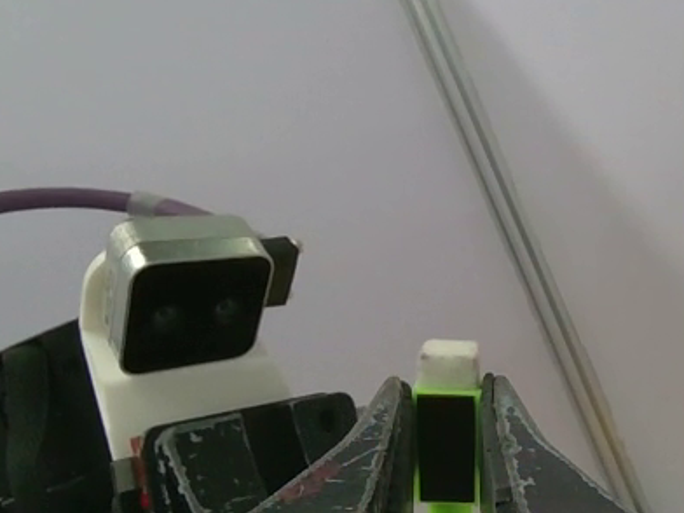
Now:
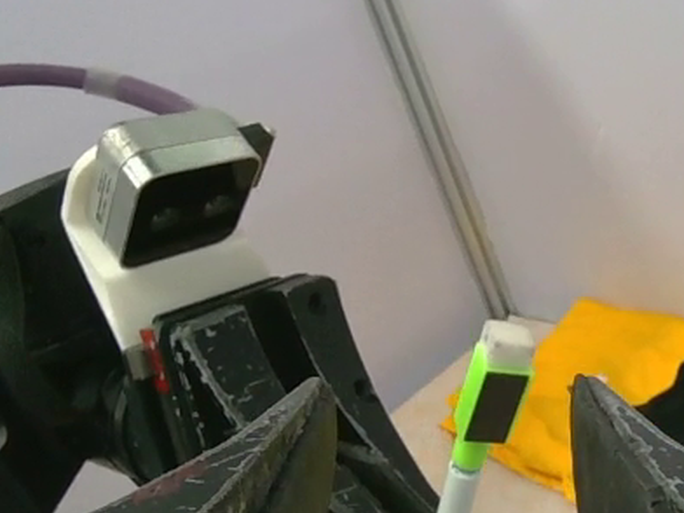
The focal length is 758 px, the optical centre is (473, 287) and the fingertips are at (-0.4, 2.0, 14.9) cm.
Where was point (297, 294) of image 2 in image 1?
[305, 406]
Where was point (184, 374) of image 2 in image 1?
[165, 486]
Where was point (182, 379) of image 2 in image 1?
[163, 492]
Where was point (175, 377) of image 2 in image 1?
[157, 491]
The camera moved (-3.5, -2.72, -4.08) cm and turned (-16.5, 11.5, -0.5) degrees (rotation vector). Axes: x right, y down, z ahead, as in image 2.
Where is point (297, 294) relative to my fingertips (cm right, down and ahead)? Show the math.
Same point in image 1: (305, 406)
Lens distortion: small
With the camera's turn undone = (305, 406) rotated by (16.5, -11.5, 0.5) degrees = (135, 184)
Disparity in x = 135 - 297 = -162 px
Pixels from centre = 135 - 473 = -338 px
Depth = (focal length * move right - pixels from centre * move ahead) / disparity = (758 * (-3.5) - (-338) * (-4.08)) / (-162) = (-2653 - 1379.04) / (-162) = -4032.04 / (-162) = 24.9 cm
Right of the camera = (x - centre x) * depth / focal length = (297 - 473) * 24.9 / 758 = -5.8 cm
Down from the camera = (y - centre y) * depth / focal length = (294 - 287) * 24.9 / 758 = 0.2 cm
Offset = (right, down, depth) - fingertips = (-5.8, 0.2, 24.9) - (-0.4, 2.0, 14.9) = (-5.4, -1.8, 10.0) cm
Between the fingers? no
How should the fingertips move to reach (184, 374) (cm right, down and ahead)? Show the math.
Same point in image 1: (165, 486)
Lens distortion: small
With the camera's turn undone = (165, 486) rotated by (16.5, -11.5, 0.5) degrees = (-17, 268)
Disparity in x = -17 - 184 = -201 px
Pixels from centre = -17 - 473 = -490 px
Depth = (focal length * move right - pixels from centre * move ahead) / disparity = (758 * (-3.5) - (-490) * (-4.08)) / (-201) = (-2653 - 1999.2) / (-201) = -4652.2 / (-201) = 23.1 cm
Right of the camera = (x - centre x) * depth / focal length = (184 - 473) * 23.1 / 758 = -8.8 cm
Down from the camera = (y - centre y) * depth / focal length = (374 - 287) * 23.1 / 758 = 2.7 cm
Offset = (right, down, depth) - fingertips = (-8.8, 2.7, 23.1) - (-0.4, 2.0, 14.9) = (-8.4, 0.7, 8.2) cm
Between the fingers? no
